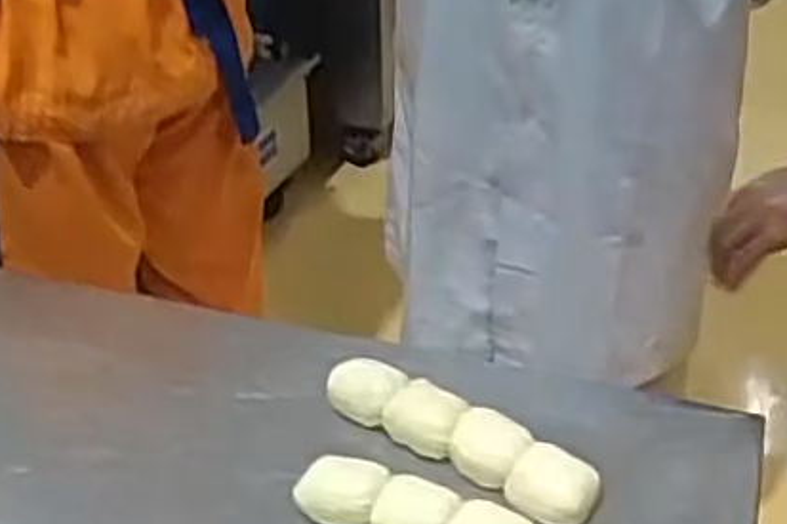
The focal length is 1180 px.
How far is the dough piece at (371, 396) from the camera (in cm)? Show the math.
Edges: (331, 369), (387, 403)
True size ≈ 4.3 cm
Apparent size = √((387 − 331)² + (403 − 369)²) = 66 px
Depth = focal length × true size ÷ apparent size = 1180 × 4.3 ÷ 66 = 76.9 cm
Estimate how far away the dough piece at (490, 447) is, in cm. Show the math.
Edges: (505, 415), (464, 476)
True size ≈ 4.6 cm
Apparent size = √((505 − 464)² + (476 − 415)²) = 73 px
Depth = focal length × true size ÷ apparent size = 1180 × 4.6 ÷ 73 = 74.4 cm
